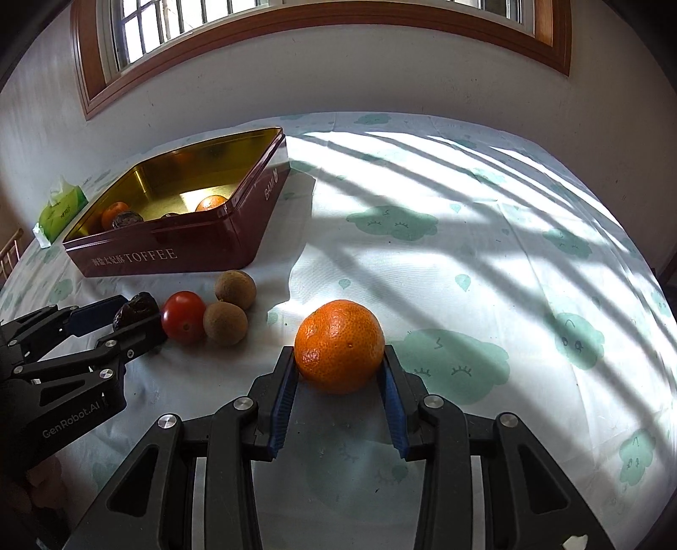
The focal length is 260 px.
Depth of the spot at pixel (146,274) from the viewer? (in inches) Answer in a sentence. From where the picture was taken, the spot at pixel (146,274) is about 7.1 inches away.
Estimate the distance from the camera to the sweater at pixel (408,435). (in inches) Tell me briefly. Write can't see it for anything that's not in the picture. can't see it
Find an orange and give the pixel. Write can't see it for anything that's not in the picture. (339,346)
